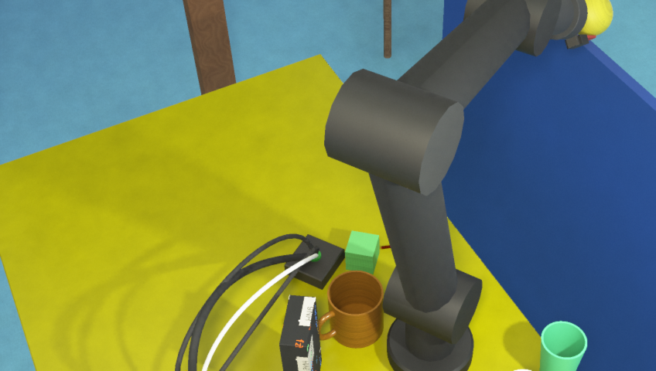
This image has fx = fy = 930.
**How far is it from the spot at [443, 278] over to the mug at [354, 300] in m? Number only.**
0.32

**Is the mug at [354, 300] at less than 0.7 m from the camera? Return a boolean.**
False

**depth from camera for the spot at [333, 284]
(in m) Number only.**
1.46

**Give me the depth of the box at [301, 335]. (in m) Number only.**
1.30

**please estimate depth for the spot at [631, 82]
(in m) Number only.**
1.56

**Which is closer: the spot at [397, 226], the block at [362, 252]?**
spot at [397, 226]

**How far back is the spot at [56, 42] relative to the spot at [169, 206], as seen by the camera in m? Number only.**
1.89

